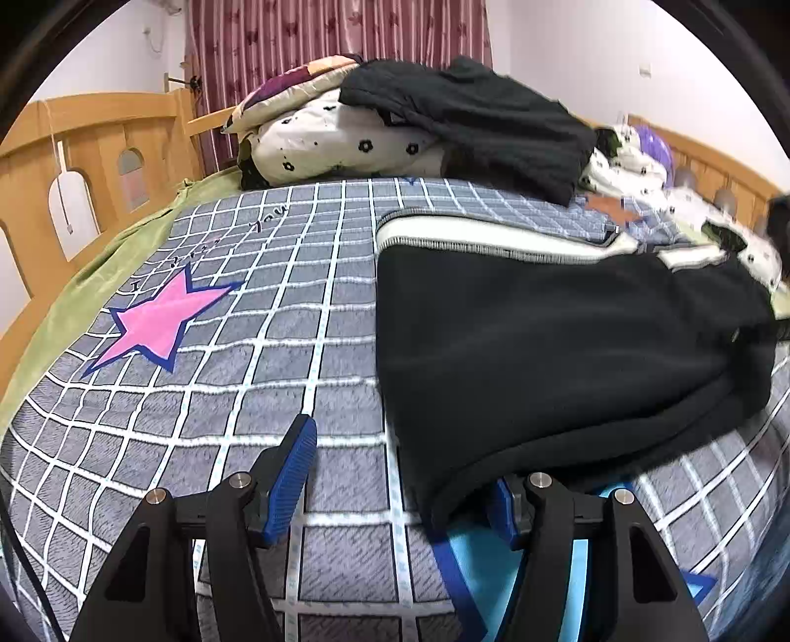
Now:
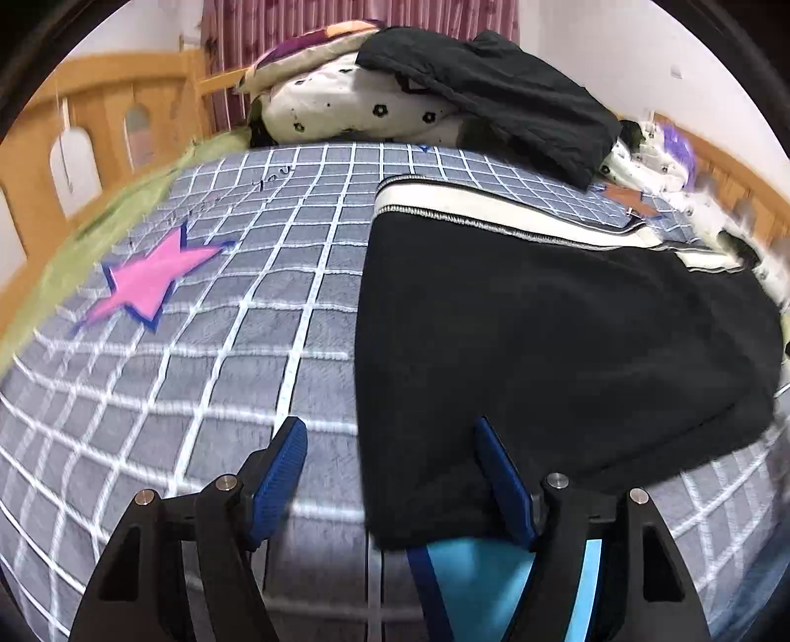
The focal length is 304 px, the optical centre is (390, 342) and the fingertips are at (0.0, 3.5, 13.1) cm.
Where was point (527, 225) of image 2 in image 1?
[519, 246]
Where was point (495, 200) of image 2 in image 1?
[486, 225]
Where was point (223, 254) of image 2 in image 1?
[230, 294]
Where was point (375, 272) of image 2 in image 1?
[386, 303]
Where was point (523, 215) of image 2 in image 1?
[513, 237]
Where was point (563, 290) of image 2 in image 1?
[555, 301]
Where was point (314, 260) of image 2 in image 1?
[319, 297]
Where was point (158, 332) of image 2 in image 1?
[175, 370]
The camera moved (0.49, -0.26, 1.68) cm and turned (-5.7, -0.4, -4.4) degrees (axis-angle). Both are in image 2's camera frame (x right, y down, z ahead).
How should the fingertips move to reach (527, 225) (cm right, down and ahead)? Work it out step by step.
In image 1: (519, 246)
Lens distortion: too large to triangulate
Estimated depth ≈ 21.0 cm
Right of the camera ≈ 10.8 cm
Down from the camera ≈ -9.2 cm
Offset = (right, down, depth) - fingertips = (10.8, -9.2, 21.0) - (0.0, 3.5, 13.1) = (10.8, -12.7, 7.9) cm
Between the fingers? no
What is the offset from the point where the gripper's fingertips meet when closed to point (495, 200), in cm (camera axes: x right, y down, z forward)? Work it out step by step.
In image 1: (486, 225)
Lens distortion: too large to triangulate
Estimated depth ≈ 21.6 cm
Right of the camera ≈ 8.5 cm
Down from the camera ≈ -11.5 cm
Offset = (right, down, depth) - fingertips = (8.5, -11.5, 21.6) - (0.0, 3.5, 13.1) = (8.5, -15.0, 8.5) cm
Between the fingers? no
